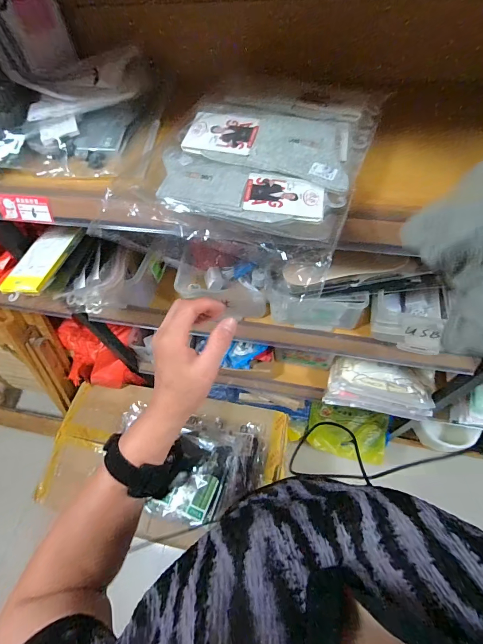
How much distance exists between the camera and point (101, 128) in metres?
0.509

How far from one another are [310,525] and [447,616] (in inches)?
3.96

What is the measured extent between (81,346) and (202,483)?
0.620 metres

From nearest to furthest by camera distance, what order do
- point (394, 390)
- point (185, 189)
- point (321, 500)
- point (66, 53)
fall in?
point (321, 500) < point (185, 189) < point (66, 53) < point (394, 390)

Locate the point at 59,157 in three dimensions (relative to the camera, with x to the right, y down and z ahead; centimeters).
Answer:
(-27.2, -24.6, 49.6)

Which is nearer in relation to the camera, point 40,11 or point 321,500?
point 321,500

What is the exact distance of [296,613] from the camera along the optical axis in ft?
0.697

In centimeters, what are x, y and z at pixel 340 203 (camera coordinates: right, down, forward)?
(11.4, -13.8, 38.4)

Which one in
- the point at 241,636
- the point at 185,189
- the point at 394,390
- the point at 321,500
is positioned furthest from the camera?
the point at 394,390

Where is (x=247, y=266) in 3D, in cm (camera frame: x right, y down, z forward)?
(1.2, -12.4, 74.5)

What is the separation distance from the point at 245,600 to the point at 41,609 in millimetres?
204

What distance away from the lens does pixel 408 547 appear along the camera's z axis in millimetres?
237

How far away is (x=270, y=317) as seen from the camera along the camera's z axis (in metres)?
0.712

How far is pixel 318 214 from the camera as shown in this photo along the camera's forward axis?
0.370 meters

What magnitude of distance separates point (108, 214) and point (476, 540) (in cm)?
45.4

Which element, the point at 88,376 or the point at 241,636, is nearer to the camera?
the point at 241,636

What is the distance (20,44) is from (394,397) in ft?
3.399

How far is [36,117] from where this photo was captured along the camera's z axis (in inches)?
19.65

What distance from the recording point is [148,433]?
32.5cm

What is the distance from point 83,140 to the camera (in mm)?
508

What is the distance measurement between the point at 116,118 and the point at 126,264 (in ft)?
0.830

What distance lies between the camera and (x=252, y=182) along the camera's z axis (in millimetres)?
394

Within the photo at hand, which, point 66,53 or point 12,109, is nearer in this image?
point 12,109
